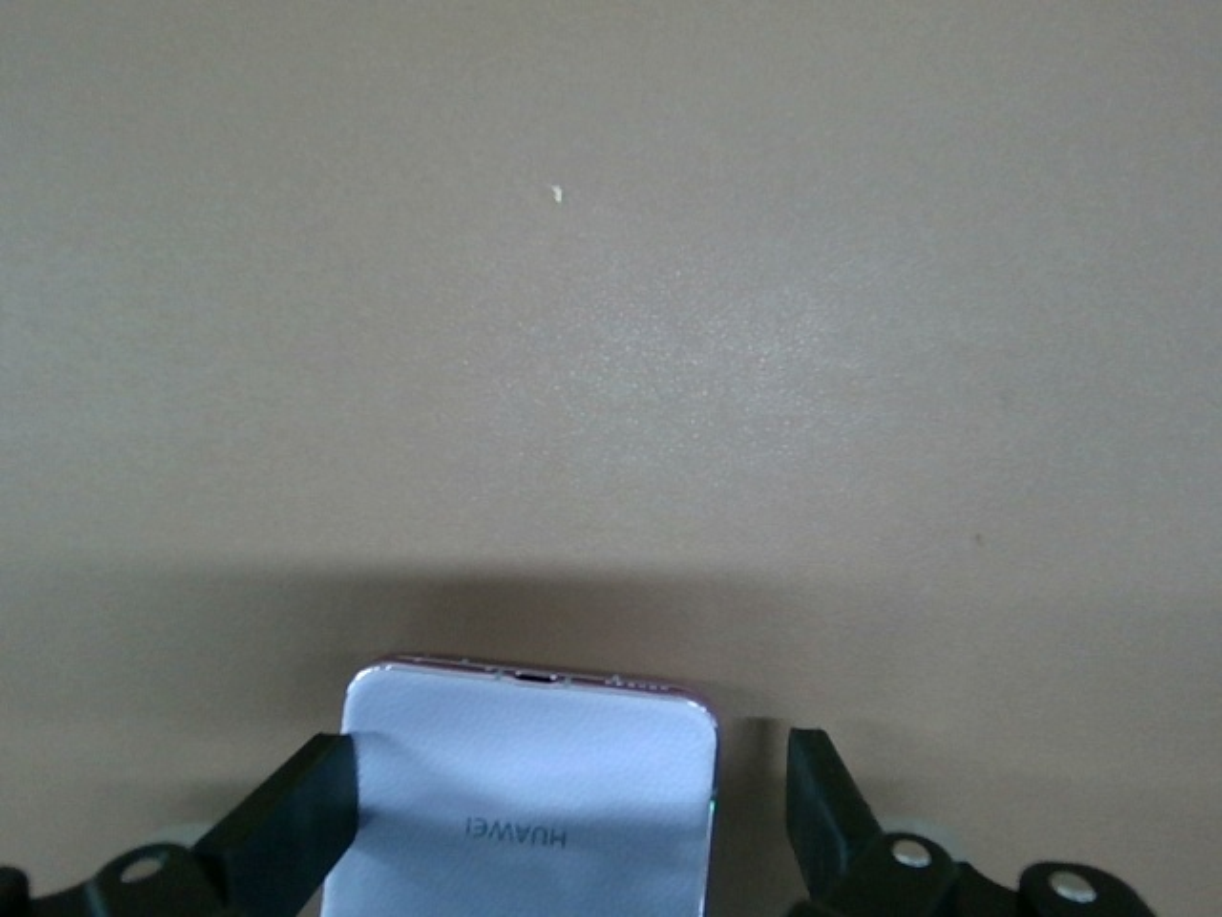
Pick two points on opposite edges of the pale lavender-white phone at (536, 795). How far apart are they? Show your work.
True span ≈ 6.8 cm
Edges: (360, 786), (713, 806)
Span in the image = √((713 - 360)² + (806 - 786)²) = 354 px
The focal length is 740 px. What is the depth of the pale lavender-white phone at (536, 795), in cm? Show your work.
Distance = focal length × true span / span in the image = 740 × 6.8 / 354 = 14.2 cm
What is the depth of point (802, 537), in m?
0.161
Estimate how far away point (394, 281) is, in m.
0.161
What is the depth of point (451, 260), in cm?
16.1
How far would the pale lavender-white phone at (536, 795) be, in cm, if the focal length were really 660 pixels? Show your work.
Distance = focal length × true span / span in the image = 660 × 6.8 / 354 = 12.7 cm
